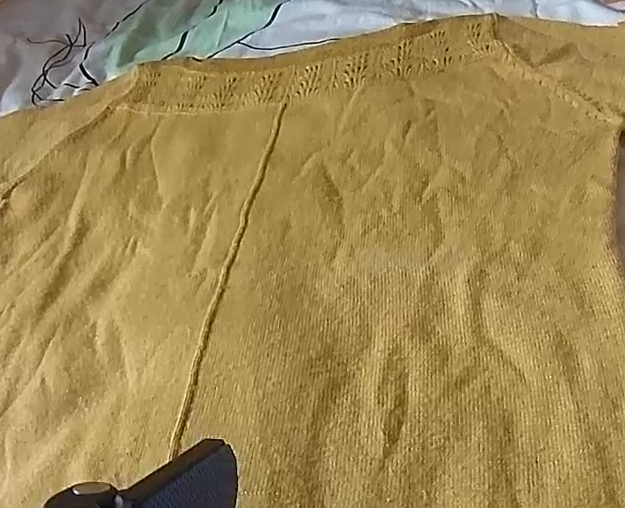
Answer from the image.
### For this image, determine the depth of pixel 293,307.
Approximately 307 mm

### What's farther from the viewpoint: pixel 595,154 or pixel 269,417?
Pixel 595,154

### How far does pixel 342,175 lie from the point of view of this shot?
Approximately 382 mm

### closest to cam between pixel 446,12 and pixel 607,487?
Pixel 607,487

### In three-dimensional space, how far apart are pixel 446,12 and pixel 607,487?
Approximately 426 mm

